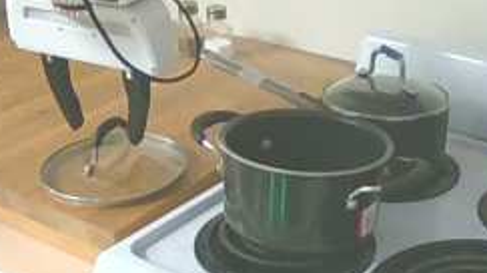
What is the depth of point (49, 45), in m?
0.859
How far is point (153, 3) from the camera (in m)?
0.800
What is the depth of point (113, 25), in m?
0.808
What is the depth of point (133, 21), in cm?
78.1
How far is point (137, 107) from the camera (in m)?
0.866
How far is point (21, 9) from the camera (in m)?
0.851
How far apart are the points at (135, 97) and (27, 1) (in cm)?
15.1
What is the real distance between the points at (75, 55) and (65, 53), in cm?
1.4
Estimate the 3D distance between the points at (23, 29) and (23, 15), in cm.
1.7
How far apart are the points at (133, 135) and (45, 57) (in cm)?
13.1
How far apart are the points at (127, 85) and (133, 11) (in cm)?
9.8
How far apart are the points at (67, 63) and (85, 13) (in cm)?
10.1
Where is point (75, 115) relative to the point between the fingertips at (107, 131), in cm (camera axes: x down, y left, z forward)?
-1.9, 3.8, 0.3
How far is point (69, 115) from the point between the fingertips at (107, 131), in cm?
4.7
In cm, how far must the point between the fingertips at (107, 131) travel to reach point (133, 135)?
5.0
